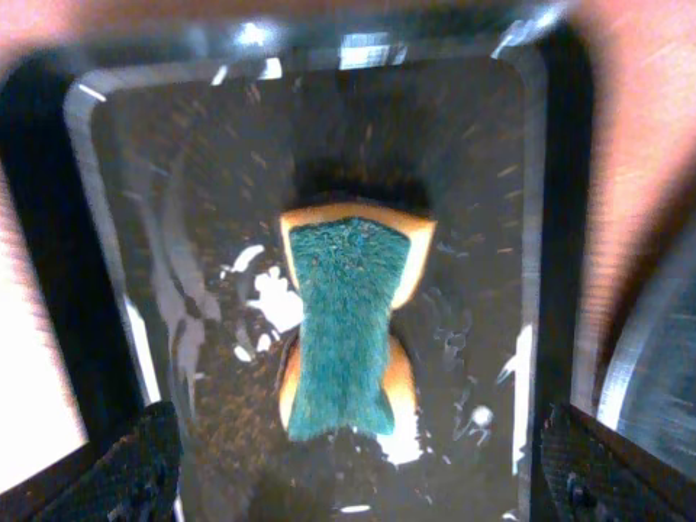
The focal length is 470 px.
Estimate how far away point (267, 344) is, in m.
0.214
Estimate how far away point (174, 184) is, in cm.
19.3
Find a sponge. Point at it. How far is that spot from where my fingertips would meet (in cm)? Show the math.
Where the fingertips would meet: pixel (356, 428), depth ≈ 9.5 cm
Sponge: pixel (355, 245), depth ≈ 16.4 cm
Forward = object depth − fingertip depth = 16.4 − 9.5 = 6.9 cm
Right of the fingertips ≈ -0.1 cm
Down from the fingertips ≈ -3.9 cm
Distance = √(forward² + right² + down²) = √(6.9² + (-0.1)² + (-3.9)²) = 7.9 cm
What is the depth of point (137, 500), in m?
0.082
